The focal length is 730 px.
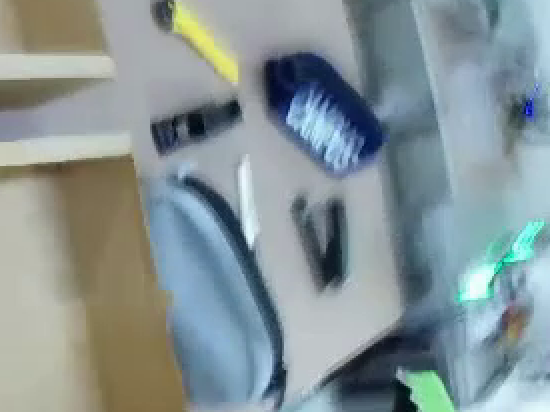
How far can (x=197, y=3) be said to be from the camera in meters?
0.776

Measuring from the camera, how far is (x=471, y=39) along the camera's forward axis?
7.434 feet

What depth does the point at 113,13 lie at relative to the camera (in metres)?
0.646

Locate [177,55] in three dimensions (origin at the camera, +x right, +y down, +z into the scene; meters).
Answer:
(-0.097, -0.154, 0.724)

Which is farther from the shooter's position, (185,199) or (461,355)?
(461,355)

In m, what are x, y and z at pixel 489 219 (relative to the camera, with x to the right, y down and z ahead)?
(0.757, 0.043, 2.487)

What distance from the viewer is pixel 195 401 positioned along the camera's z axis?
65.0 cm

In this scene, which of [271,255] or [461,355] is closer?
[271,255]

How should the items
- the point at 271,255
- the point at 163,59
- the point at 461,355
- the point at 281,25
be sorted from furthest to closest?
the point at 461,355, the point at 281,25, the point at 271,255, the point at 163,59

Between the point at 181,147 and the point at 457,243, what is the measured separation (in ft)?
5.064

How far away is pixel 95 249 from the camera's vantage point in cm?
54.6

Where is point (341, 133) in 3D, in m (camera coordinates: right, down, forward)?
(0.089, -0.097, 0.962)

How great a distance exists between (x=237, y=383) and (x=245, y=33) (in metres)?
0.434

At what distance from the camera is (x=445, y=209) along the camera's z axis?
2070mm

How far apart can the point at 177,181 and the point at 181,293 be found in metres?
0.096

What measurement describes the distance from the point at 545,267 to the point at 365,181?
1.387 meters

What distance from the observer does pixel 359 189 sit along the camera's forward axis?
1081 millimetres

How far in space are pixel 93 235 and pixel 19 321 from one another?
0.300 ft

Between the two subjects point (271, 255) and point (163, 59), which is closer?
point (163, 59)

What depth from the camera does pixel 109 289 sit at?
0.543 metres

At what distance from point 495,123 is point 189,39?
1.793 metres

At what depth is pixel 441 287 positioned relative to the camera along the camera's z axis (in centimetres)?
199.5

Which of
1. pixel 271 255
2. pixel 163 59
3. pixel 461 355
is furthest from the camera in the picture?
pixel 461 355
